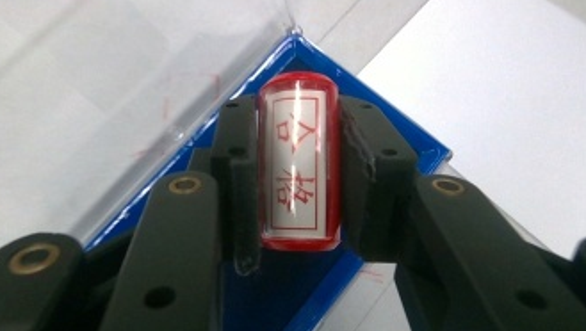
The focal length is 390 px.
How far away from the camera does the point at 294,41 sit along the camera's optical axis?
0.538ft

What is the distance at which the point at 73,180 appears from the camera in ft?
0.52

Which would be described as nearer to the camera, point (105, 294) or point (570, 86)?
point (105, 294)

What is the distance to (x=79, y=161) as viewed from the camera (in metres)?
0.16

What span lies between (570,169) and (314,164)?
0.462 ft

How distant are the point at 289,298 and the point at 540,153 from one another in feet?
0.43

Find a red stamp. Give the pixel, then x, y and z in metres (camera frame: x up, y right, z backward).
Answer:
(298, 166), at (0.000, 0.001, -0.102)

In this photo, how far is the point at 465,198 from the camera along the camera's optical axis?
7.8cm

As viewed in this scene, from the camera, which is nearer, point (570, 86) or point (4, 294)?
point (4, 294)

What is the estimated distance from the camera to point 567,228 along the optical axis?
0.17 meters

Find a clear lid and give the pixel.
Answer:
(72, 68)

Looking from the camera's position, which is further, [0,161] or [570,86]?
[570,86]

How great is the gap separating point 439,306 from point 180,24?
0.17 meters

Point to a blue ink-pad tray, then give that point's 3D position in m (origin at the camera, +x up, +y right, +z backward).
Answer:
(319,296), at (-0.048, 0.010, -0.142)

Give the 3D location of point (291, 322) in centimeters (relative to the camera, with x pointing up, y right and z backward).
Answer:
(-5.7, -0.1, -14.0)

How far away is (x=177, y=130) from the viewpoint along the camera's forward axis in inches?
6.61

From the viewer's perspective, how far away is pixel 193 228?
6.6 centimetres

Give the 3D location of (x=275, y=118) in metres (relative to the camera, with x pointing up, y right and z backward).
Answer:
(0.013, -0.005, -0.104)

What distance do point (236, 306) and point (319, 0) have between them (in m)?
0.15

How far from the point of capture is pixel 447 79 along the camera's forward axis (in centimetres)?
18.5
